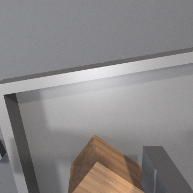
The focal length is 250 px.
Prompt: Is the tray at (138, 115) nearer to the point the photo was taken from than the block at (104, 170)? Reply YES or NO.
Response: NO.

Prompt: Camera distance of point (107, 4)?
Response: Its depth is about 14.4cm.

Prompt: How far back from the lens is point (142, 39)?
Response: Approximately 15.0cm.

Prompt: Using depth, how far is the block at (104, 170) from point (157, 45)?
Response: The distance is about 8.1cm.

